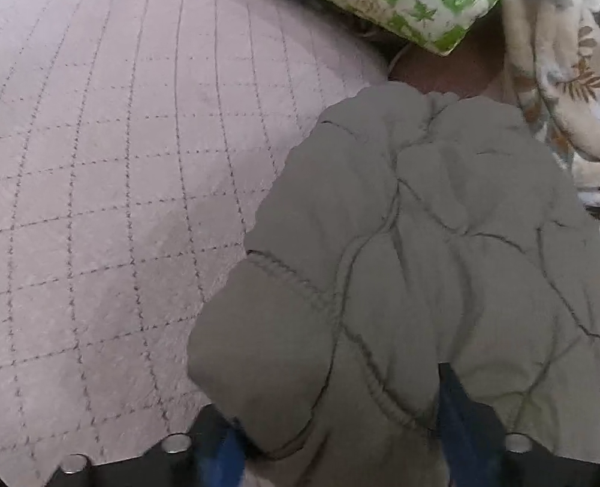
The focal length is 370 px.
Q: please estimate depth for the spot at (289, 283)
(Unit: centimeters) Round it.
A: 11 centimeters
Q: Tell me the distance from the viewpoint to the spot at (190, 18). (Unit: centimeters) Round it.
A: 29 centimeters
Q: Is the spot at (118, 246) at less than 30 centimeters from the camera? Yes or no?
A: Yes
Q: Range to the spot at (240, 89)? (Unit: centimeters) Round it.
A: 28 centimeters
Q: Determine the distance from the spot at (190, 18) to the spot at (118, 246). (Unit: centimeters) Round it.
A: 24 centimeters
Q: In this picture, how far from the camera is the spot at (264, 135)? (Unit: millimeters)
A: 268 millimeters
